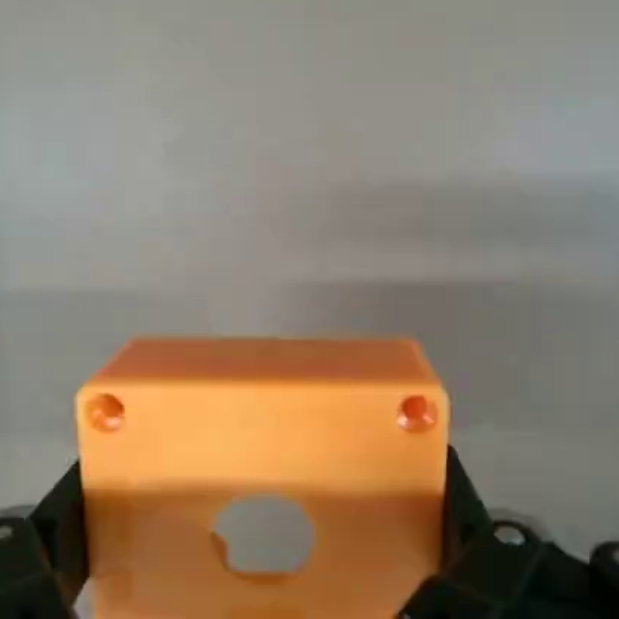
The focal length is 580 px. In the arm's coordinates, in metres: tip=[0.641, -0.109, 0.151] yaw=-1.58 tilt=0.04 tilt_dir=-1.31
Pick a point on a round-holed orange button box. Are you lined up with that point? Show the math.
Round-holed orange button box: at (262, 467)
Spot straight below the gripper: (283, 332)
Offset right in the image ~ -0.001 m
Offset up in the image ~ 0.014 m (measured parallel to the ground, though from here the point appears below the landing spot)
Image right, in the arm's axes = (cos(yaw), sin(yaw)) = (cos(-1.58), sin(-1.58)) = (-0.009, -1.000)
Image up, in the arm's axes = (-sin(yaw), cos(yaw)) = (1.000, -0.009)
Move = offset right * image right + offset up * image up = -0.001 * (-0.009, -1.000) + 0.014 * (1.000, -0.009) = (0.014, 0.001) m
Target = tip + move = (0.641, -0.109) + (0.014, 0.001) = (0.655, -0.108) m
Distance to move = sqrt(0.014**2 + 0.001**2) = 0.014 m
Lined up (within 0.02 m)? 0.014 < 0.02, so yes
